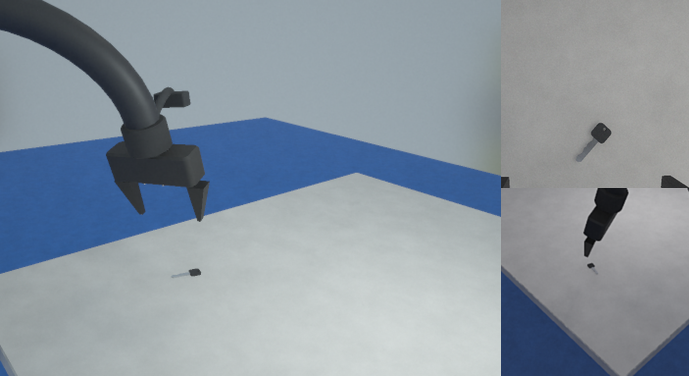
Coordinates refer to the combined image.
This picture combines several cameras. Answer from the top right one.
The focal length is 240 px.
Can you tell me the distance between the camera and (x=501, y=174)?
10.22 inches

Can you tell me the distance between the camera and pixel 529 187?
0.868ft

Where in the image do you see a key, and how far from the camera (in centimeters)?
(597, 138), 27.8 centimeters

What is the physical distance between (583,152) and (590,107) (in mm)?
53

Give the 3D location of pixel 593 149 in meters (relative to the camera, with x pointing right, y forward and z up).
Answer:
(-0.002, 0.280, -0.064)

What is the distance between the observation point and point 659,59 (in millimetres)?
300

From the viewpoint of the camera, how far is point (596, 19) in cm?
28.7

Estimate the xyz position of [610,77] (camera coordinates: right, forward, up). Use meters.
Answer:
(0.018, 0.287, 0.020)

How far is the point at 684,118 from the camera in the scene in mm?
303

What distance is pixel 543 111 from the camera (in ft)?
0.889

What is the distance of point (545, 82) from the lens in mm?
273

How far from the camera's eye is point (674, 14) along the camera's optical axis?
1.006 ft
